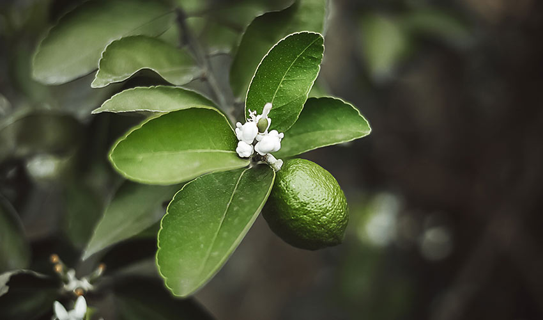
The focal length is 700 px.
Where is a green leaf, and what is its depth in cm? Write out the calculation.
Position in the image: (177, 148)
Edges: (109, 158), (234, 137)
Size in the image = sqrt((234 - 109)**2 + (158 - 137)**2) = 127 px
Physical size ~ 5.4 cm
Distance = focal length * physical size / size in the image = 700 * 5.4 / 127 = 29.8 cm
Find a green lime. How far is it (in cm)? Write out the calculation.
Position in the image: (306, 206)
Edges: (285, 161), (326, 246)
Size in the image = sqrt((326 - 285)**2 + (246 - 161)**2) = 94 px
Physical size ~ 4.2 cm
Distance = focal length * physical size / size in the image = 700 * 4.2 / 94 = 31.3 cm
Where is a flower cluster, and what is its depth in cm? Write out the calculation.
Position in the image: (259, 137)
Edges: (249, 110), (275, 170)
Size in the image = sqrt((275 - 249)**2 + (170 - 110)**2) = 65 px
Physical size ~ 2.9 cm
Distance = focal length * physical size / size in the image = 700 * 2.9 / 65 = 31.2 cm
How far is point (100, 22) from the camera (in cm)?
39.8
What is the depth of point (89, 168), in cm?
46.8
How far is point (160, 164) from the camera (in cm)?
29.0
